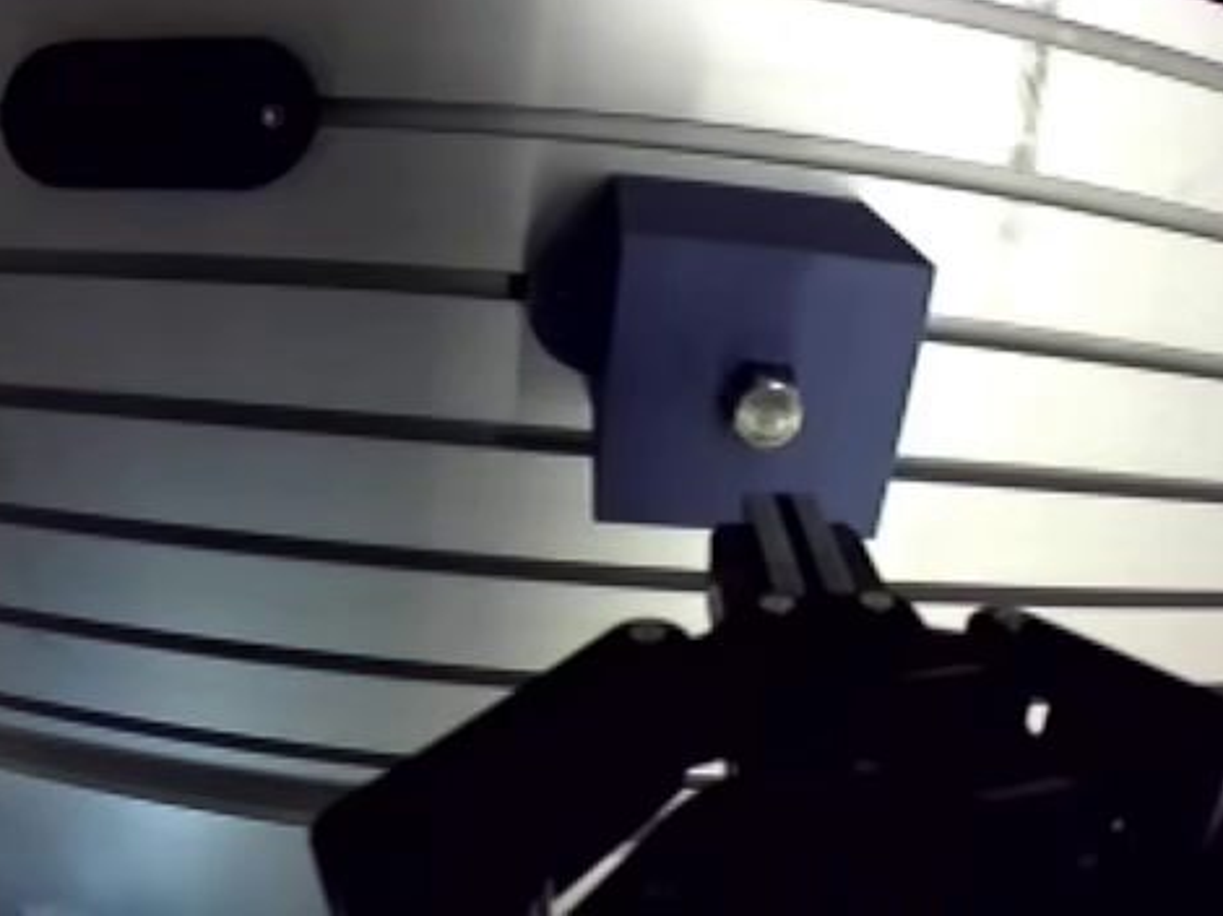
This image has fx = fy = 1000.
> I'm curious how wide the small shiny bolt at (771,402) is. [mm]
approx. 16 mm
> distance from the dark blue square block at (771,279) to the small shiny bolt at (771,402)? [mm]
approx. 29 mm
> What depth does the camera see the dark blue square block at? [mm]
approx. 223 mm
